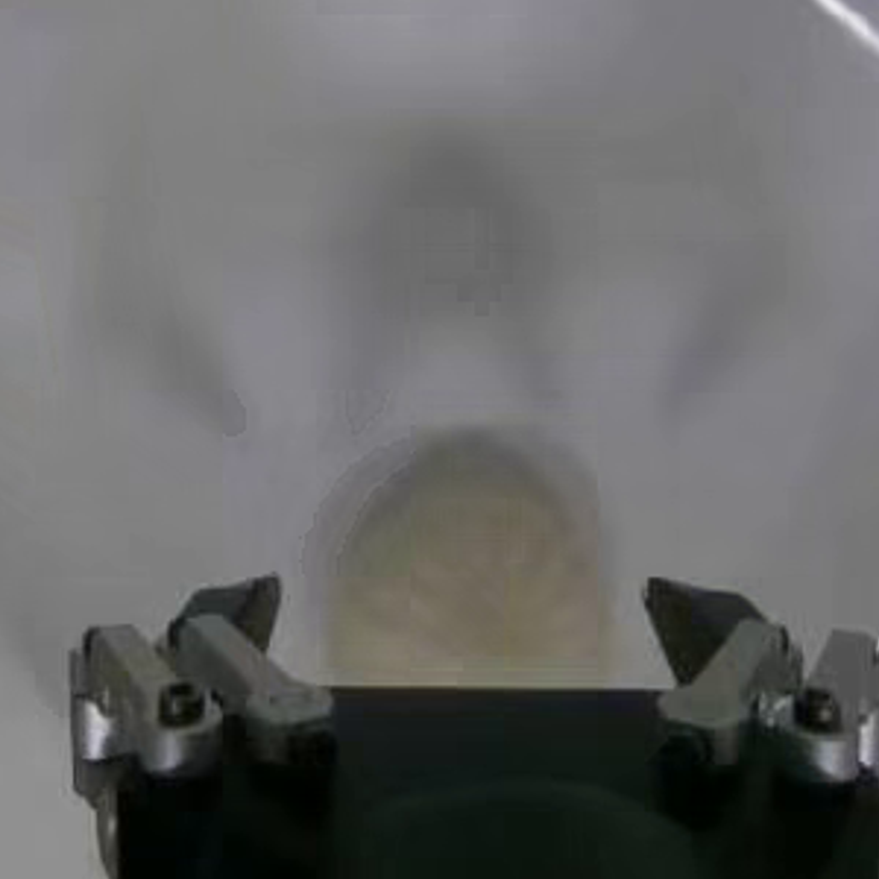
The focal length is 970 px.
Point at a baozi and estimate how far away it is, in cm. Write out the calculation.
Pixel: (461, 561)
Endpoints: (335, 562), (599, 562)
Span in the image = 599 - 335 = 264 px
Physical span ≈ 7.9 cm
Distance from the camera = focal length · physical span / span in the image = 970 · 7.9 / 264 = 29.0 cm
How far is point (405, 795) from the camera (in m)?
0.142
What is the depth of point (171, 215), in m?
0.281
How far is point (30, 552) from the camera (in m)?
0.272
